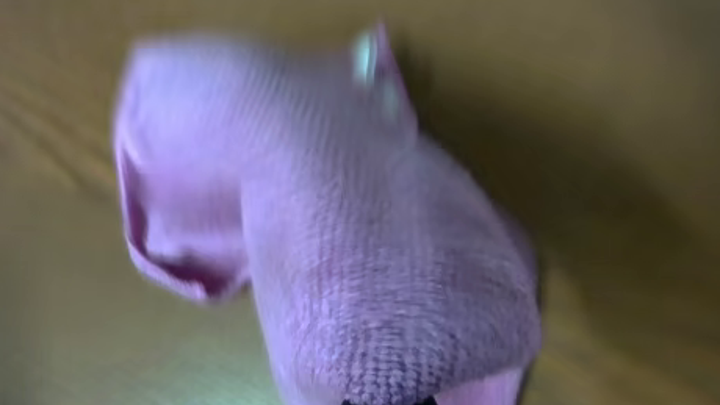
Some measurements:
Of the two, the surface at (304,41) and the surface at (32,13), the one nearest the camera is the surface at (304,41).
The distance separating the surface at (584,72) and the surface at (111,244) is roughly 27.2 centimetres.
Between the surface at (414,376) and the surface at (182,257), the more distant from the lens is the surface at (182,257).
From the lens, the surface at (604,13) is about 26.9 centimetres away.
